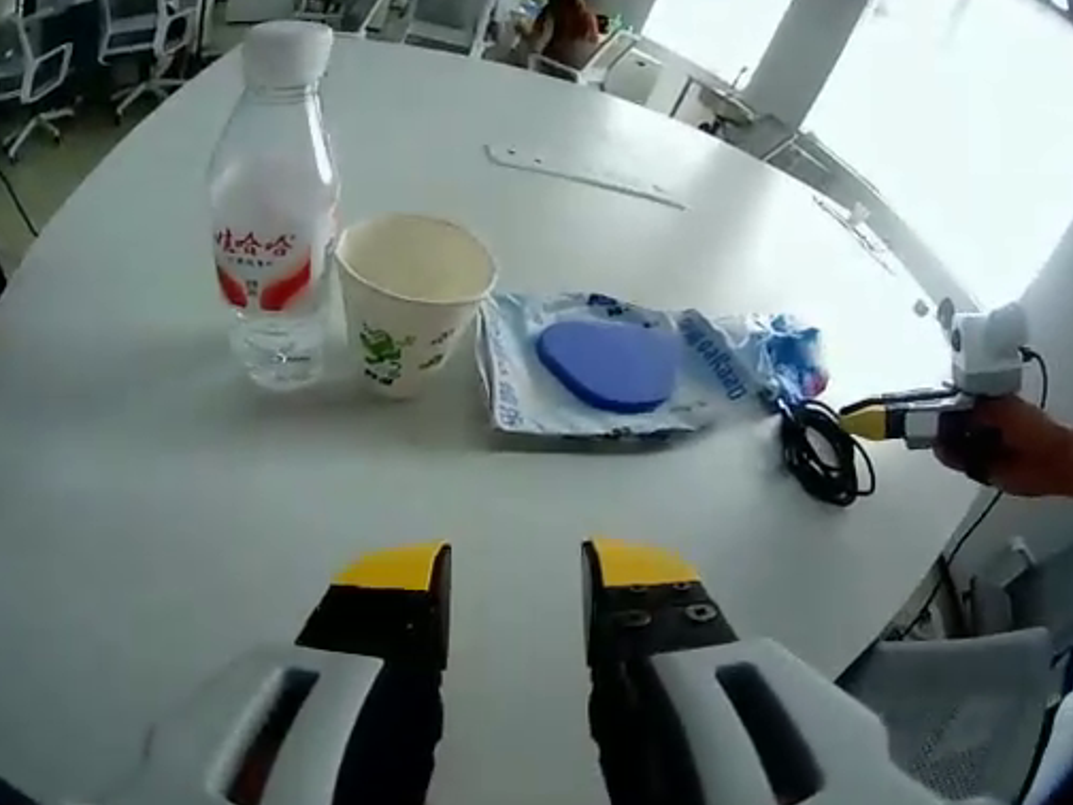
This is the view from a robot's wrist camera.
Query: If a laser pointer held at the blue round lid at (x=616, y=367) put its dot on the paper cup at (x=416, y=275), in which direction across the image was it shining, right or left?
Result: Left
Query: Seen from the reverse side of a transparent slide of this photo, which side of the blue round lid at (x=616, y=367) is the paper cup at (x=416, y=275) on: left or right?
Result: Right
